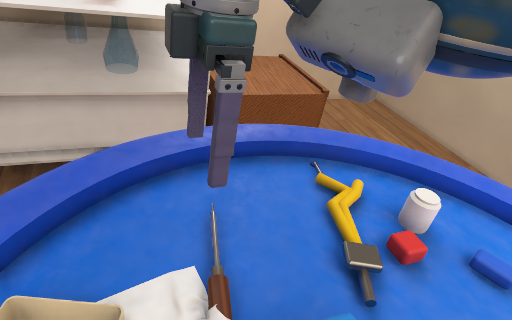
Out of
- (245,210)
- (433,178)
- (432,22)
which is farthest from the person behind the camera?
(433,178)

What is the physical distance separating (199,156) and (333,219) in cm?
30.6

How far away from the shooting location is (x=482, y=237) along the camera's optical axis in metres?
0.687

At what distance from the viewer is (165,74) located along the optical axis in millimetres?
1683

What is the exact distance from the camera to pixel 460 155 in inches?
102.18

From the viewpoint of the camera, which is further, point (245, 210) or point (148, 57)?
point (148, 57)

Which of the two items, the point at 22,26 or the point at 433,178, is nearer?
the point at 433,178

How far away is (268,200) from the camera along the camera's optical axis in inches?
26.59

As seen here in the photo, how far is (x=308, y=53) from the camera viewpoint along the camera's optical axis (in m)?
0.368

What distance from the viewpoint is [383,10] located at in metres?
0.310

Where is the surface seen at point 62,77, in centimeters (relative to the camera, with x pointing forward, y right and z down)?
(147.2, -83.2, -35.5)

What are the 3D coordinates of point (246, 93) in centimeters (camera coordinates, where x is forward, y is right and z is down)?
(189.2, -5.2, -36.7)

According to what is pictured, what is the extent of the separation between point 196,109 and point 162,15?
1135 millimetres

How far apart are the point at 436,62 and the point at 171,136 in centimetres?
52.2

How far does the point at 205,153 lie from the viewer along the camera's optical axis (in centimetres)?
73.9

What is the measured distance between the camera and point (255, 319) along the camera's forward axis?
1.521 feet

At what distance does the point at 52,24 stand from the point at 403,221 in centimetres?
223.5

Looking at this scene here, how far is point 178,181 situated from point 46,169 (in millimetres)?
1398

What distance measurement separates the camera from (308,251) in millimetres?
581

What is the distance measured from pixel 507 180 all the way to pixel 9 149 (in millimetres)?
2882

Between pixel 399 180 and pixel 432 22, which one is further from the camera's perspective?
pixel 399 180

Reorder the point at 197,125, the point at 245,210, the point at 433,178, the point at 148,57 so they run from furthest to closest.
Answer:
1. the point at 148,57
2. the point at 433,178
3. the point at 245,210
4. the point at 197,125

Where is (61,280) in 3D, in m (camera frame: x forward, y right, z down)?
(0.465, -0.264, 0.164)
